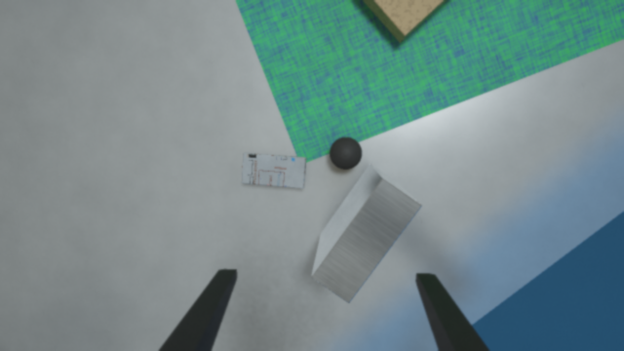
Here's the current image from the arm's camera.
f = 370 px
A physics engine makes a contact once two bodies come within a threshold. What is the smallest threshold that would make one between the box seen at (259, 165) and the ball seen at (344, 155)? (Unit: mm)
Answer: 28
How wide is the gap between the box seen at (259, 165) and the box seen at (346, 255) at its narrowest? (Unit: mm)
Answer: 47
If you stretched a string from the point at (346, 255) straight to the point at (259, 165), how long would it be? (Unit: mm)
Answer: 171
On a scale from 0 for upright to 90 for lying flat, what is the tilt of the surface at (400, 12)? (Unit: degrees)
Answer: 90
